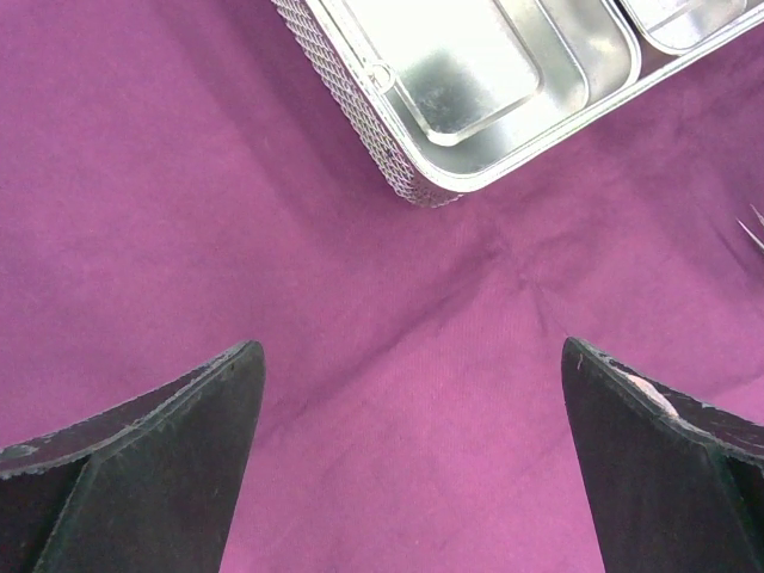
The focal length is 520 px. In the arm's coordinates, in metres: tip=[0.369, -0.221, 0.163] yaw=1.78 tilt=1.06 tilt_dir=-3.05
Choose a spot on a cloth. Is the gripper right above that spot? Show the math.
Cloth: pixel (154, 214)
Where the gripper would land: (361, 364)
Gap right in the picture ≈ -0.113 m
Gap up in the picture ≈ 0.080 m
Picture right, in the arm's axes = (cos(yaw), sin(yaw)) = (cos(1.78), sin(1.78)) = (-0.208, 0.978)
Picture up, in the arm's axes = (-sin(yaw), cos(yaw)) = (-0.978, -0.208)
Move = gap right × picture right + gap up × picture up = -0.113 × (-0.208, 0.978) + 0.080 × (-0.978, -0.208) = (-0.055, -0.127) m
New position = tip + move = (0.369, -0.221) + (-0.055, -0.127) = (0.314, -0.348) m
Distance to move = √((-0.055)² + (-0.127)²) = 0.138 m
Lined up (within 0.02 m)? 0.138 ≥ 0.02, so no
